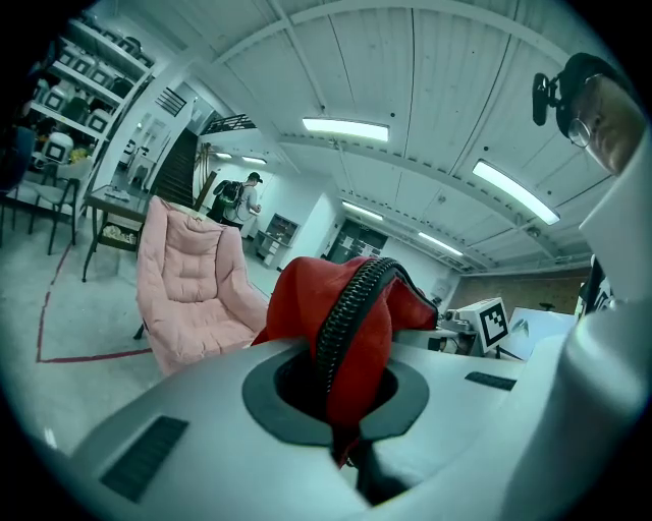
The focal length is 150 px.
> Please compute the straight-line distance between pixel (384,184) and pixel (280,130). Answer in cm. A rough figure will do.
260
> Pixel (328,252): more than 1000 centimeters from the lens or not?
nope
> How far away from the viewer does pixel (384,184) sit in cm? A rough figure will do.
308
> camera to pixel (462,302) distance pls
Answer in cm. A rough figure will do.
376
